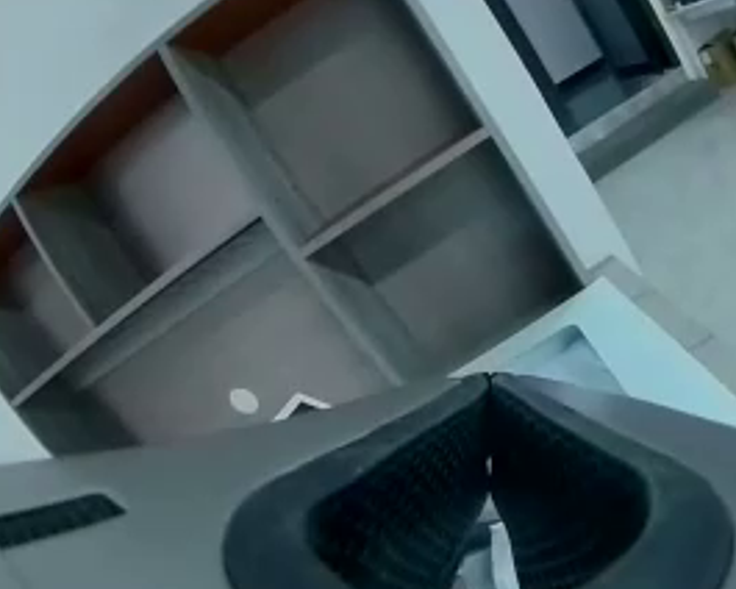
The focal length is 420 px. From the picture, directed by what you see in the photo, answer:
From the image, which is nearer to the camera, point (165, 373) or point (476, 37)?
point (476, 37)

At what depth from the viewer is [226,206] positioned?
2.013 feet

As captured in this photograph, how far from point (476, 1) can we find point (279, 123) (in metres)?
0.31

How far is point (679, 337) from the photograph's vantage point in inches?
13.58

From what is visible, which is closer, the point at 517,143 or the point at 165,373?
the point at 517,143

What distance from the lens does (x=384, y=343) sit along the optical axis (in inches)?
21.54

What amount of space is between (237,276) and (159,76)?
294 mm

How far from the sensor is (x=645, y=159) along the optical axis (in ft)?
7.34

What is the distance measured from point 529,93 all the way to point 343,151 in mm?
266

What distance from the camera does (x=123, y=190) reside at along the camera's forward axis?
63.2 centimetres

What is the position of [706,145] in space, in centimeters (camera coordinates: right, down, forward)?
(196.3, -79.5, 181.8)

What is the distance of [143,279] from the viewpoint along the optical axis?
26.86 inches

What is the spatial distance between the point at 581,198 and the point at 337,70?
386 mm

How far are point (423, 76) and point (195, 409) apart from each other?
2.179 ft

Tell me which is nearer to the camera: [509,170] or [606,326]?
[606,326]

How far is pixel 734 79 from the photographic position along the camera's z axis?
79.67 inches

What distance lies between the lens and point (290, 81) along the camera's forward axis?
0.53 metres

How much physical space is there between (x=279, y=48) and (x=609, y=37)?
3.41 m

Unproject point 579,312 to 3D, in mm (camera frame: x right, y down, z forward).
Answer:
(223, 28, 421)

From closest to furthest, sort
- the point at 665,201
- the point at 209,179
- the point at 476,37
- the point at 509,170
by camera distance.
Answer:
the point at 509,170, the point at 476,37, the point at 209,179, the point at 665,201

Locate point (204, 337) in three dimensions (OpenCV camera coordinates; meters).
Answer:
(-0.260, 0.073, 0.702)

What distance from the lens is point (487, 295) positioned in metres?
0.61

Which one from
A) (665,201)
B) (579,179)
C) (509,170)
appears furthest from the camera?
(665,201)
